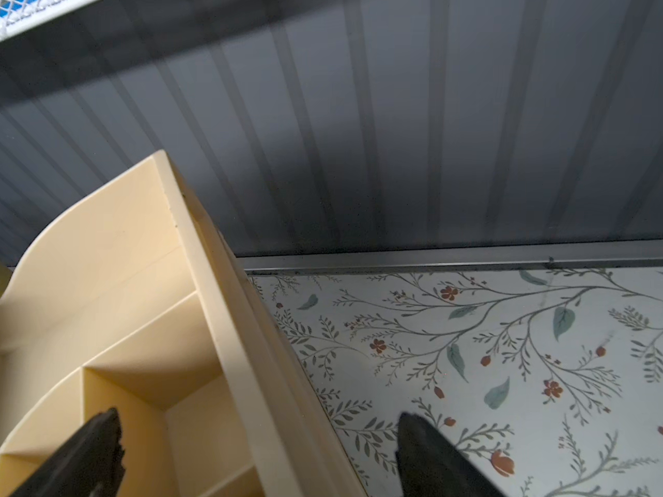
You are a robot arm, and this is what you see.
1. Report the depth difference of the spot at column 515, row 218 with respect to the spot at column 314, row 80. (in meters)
Roughly 0.118 m.
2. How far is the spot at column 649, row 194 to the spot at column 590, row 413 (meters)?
Roughly 0.201 m.
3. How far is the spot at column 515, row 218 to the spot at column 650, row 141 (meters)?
Roughly 0.112 m.
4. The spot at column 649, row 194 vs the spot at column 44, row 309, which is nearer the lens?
The spot at column 44, row 309.
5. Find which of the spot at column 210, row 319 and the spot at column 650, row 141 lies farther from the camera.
The spot at column 650, row 141.
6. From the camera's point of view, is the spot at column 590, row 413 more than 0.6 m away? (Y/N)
N.
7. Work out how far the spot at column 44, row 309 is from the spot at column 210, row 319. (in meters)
Roughly 0.165 m.
